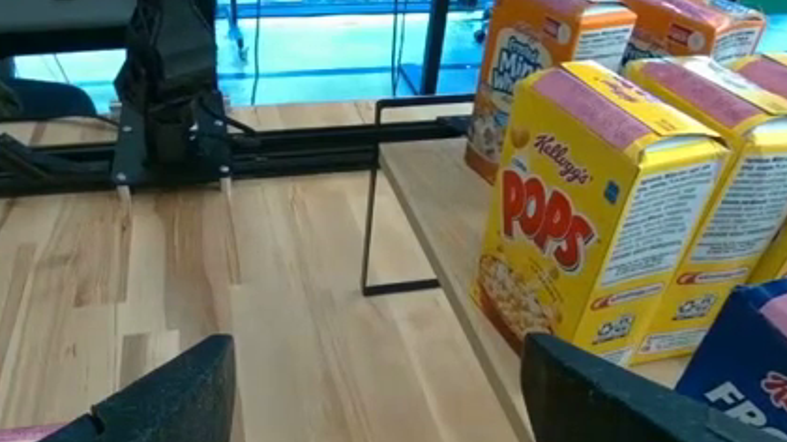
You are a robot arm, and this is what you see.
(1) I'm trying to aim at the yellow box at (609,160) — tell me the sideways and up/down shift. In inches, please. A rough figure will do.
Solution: Right 3 in, then up 0 in
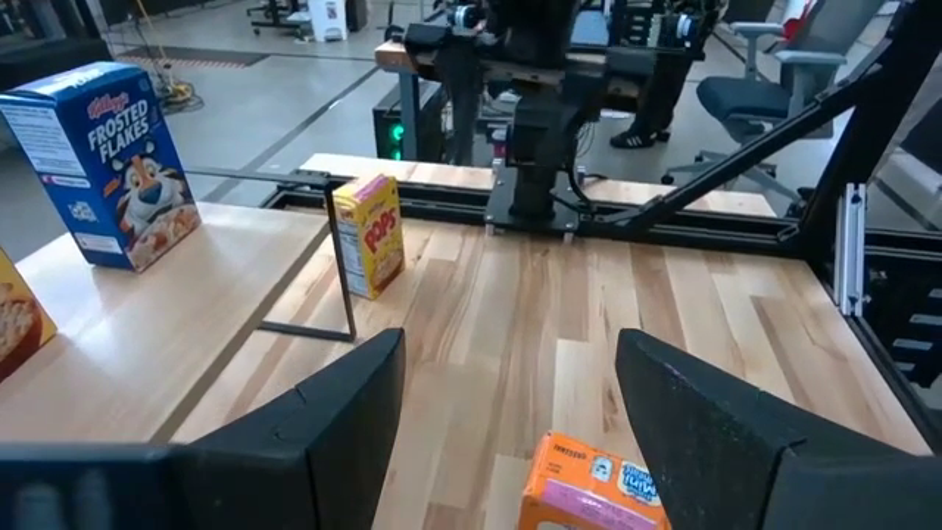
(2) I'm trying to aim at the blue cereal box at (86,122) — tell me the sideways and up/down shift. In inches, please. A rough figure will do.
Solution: Left 10 in, then up 2 in
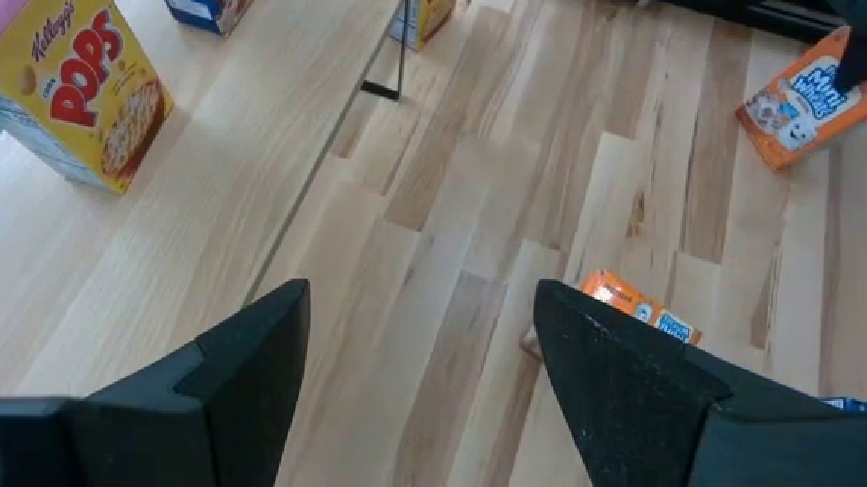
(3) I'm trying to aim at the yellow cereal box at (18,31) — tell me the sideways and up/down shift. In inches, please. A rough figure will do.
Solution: Left 6 in, then up 2 in
